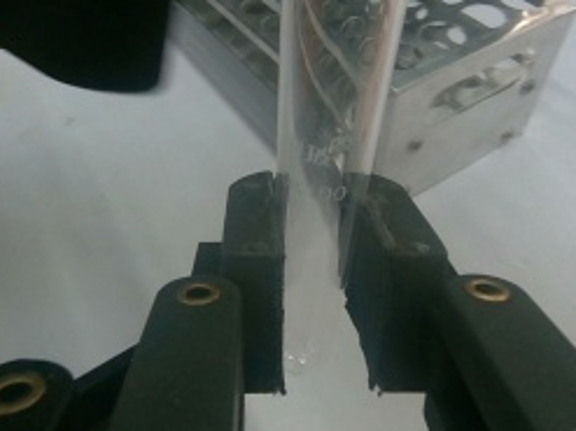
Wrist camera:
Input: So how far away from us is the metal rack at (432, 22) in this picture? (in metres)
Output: Looking through the camera, the metal rack at (432, 22) is about 0.217 m away.
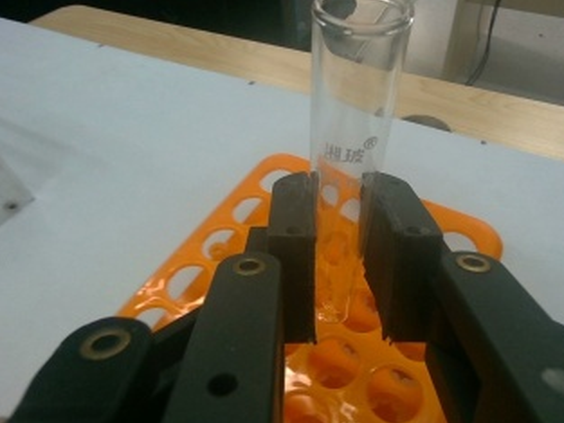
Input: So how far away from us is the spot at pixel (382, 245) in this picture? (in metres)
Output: Looking through the camera, the spot at pixel (382, 245) is about 0.083 m away.
